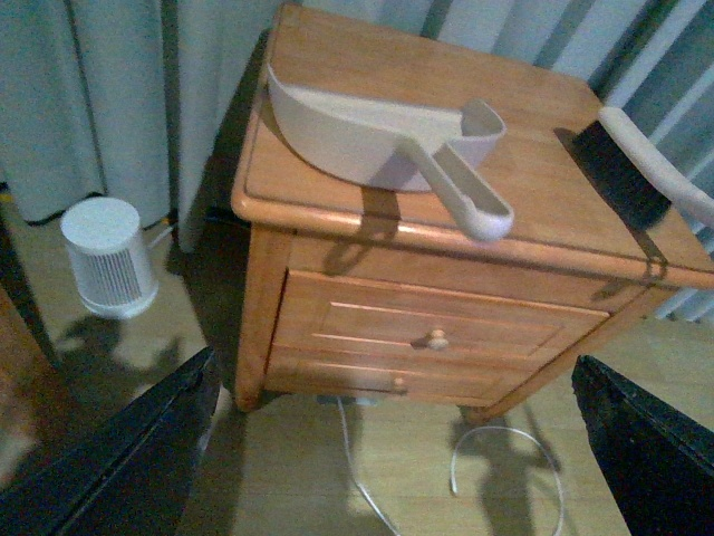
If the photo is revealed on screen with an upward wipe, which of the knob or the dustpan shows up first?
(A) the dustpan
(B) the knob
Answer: B
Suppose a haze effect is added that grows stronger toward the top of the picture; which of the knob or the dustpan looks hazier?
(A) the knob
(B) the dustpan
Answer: B
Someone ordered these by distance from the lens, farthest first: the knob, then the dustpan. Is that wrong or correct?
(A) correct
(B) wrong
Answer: A
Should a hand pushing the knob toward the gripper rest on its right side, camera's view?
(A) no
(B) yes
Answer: B
